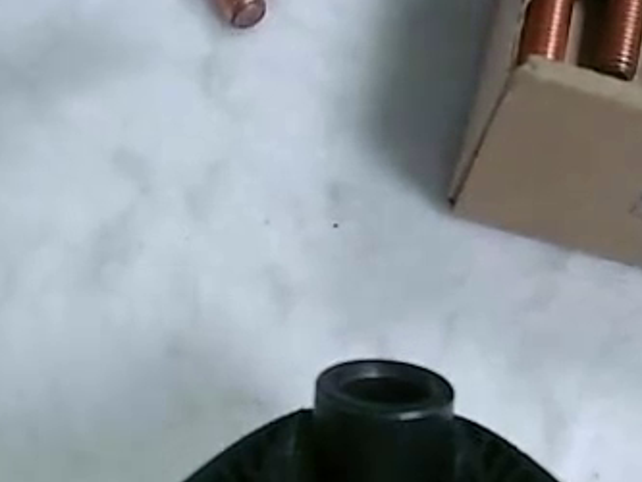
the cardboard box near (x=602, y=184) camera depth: 15.9 centimeters
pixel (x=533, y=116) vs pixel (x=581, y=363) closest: pixel (x=533, y=116)
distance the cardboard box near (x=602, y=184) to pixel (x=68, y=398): 10.7 centimeters
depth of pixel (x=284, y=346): 17.2 centimeters
